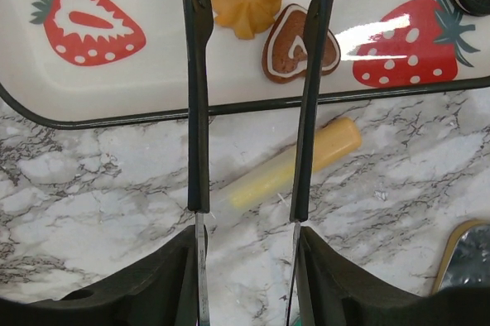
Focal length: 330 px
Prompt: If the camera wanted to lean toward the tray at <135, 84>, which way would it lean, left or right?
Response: Left

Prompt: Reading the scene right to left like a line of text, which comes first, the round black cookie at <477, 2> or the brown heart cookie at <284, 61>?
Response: The round black cookie

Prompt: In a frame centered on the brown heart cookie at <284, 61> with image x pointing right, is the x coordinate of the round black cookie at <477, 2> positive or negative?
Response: Positive

